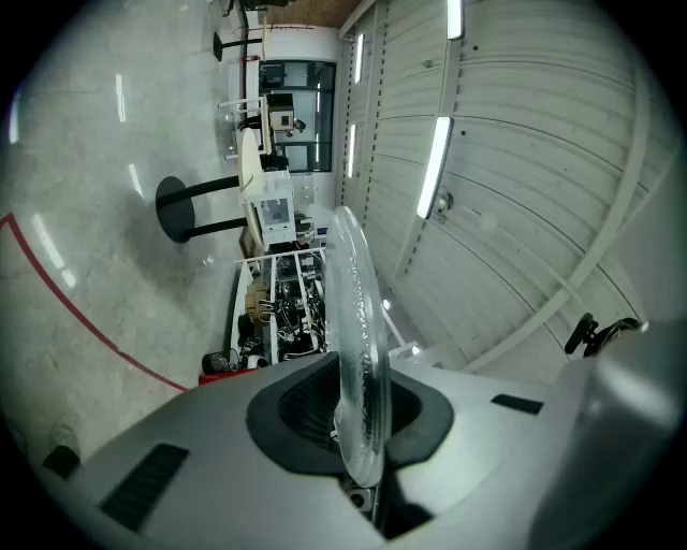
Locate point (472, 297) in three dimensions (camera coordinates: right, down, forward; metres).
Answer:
(1.701, 0.297, 1.793)

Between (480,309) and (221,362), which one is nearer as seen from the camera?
(221,362)

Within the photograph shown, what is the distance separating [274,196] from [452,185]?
7.248ft

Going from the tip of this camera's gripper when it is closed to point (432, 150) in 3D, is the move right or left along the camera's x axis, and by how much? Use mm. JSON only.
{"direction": "right", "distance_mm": 1033}

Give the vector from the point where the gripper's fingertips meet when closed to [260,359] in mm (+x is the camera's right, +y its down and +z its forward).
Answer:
(-950, 919, 1515)

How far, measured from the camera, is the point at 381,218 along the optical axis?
3.580 m

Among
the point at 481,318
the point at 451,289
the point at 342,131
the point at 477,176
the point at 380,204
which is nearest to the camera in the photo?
the point at 477,176

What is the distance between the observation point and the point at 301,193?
15.946 ft

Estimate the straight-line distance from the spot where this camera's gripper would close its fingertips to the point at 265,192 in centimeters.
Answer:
77.0

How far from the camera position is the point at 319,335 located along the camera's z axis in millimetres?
1659

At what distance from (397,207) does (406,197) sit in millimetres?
324

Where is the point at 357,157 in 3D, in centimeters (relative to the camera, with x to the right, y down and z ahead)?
(39.8, -307.4, 373.0)

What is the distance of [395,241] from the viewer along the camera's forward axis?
326.8cm

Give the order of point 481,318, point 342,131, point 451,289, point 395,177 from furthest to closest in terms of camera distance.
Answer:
point 342,131
point 395,177
point 451,289
point 481,318

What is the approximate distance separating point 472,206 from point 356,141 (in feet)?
11.273

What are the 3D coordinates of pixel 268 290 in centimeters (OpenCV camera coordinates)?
(-108.7, 23.9, 227.1)

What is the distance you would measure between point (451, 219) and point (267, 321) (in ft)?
8.732

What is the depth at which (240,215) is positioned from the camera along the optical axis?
10.001ft

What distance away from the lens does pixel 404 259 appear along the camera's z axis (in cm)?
286.7

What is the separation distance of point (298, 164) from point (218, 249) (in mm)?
4463

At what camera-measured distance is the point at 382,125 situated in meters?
2.632

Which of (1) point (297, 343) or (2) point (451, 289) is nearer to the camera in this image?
(1) point (297, 343)

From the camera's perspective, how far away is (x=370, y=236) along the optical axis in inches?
167.80

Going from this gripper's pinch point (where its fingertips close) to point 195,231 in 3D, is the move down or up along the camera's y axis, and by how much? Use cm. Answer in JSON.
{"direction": "up", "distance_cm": 44.4}

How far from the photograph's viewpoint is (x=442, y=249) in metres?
2.166

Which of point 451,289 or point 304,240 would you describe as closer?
point 451,289

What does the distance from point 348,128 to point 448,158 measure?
395.4 centimetres
